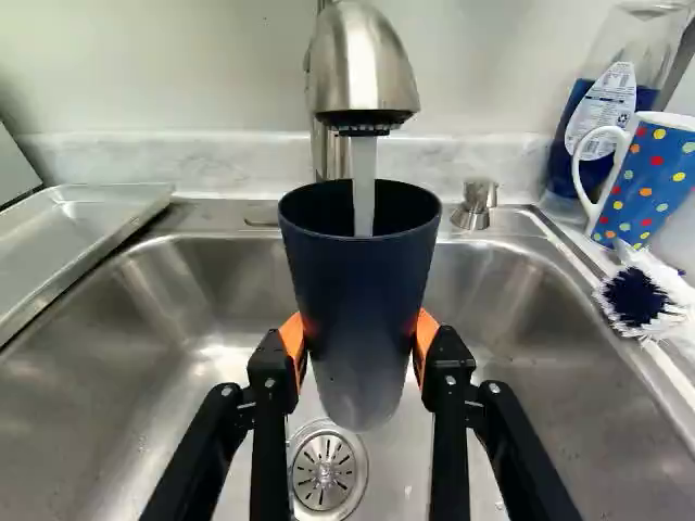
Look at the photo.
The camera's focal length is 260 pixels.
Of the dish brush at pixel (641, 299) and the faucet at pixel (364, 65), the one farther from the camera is the dish brush.
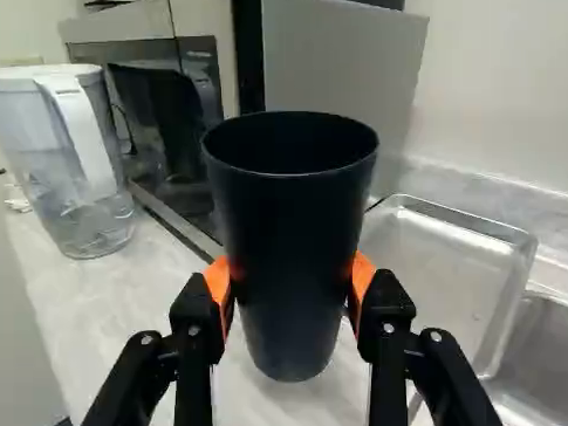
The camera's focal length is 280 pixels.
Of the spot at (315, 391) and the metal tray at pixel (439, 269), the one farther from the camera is the metal tray at pixel (439, 269).
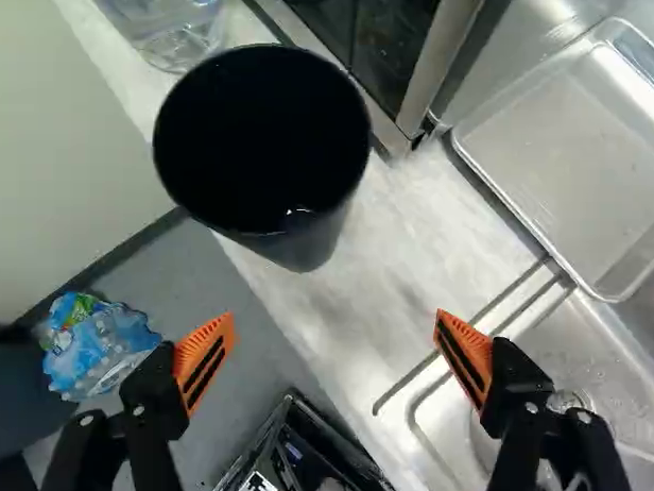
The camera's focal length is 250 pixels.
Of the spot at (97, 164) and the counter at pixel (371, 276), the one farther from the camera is the spot at (97, 164).
